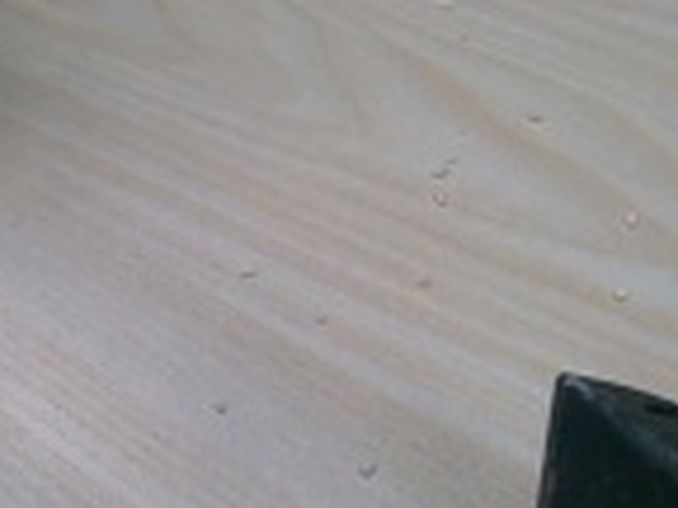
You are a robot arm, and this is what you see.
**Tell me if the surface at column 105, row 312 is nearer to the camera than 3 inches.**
no

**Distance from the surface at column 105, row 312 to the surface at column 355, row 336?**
1.5 inches

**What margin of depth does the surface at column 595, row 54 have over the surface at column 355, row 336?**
2.1 inches

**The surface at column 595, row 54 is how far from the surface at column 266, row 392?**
3.9 inches

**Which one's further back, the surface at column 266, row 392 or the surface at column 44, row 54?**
the surface at column 44, row 54

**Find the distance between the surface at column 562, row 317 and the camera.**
6.3 inches

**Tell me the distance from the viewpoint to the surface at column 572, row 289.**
6.5 inches

